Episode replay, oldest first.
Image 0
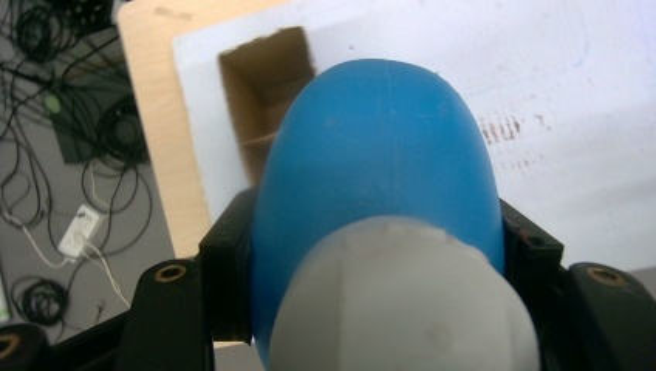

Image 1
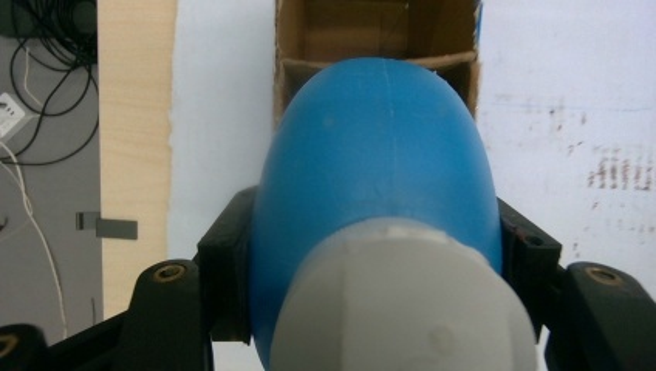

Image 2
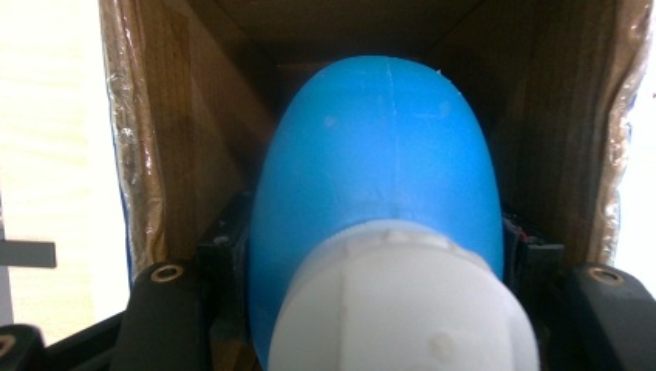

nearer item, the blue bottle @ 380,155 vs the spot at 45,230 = The blue bottle @ 380,155.
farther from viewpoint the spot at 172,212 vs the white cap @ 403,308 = The spot at 172,212.
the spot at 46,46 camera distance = 0.24 metres.
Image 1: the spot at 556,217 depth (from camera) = 0.33 metres.
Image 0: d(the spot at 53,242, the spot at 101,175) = 0.35 metres.
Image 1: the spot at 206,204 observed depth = 0.35 metres.
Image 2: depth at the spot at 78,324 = 0.27 metres.
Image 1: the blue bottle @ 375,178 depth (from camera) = 0.07 metres.
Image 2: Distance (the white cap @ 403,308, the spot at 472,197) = 0.04 metres.
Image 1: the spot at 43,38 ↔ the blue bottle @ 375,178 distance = 1.29 metres.
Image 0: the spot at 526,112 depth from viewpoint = 0.48 metres.
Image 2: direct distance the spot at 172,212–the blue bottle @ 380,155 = 0.05 metres.
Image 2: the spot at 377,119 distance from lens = 0.08 metres.
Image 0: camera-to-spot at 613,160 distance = 0.47 metres.
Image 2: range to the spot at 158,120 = 0.07 metres.
